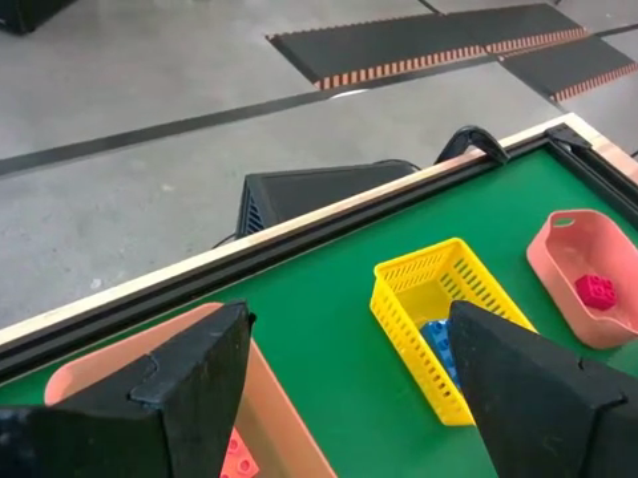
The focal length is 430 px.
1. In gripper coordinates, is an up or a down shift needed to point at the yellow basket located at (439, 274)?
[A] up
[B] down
[B] down
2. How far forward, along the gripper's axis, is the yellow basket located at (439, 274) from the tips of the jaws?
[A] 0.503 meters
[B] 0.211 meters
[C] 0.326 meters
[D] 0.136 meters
[C] 0.326 meters
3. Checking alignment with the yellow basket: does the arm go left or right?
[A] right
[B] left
[A] right
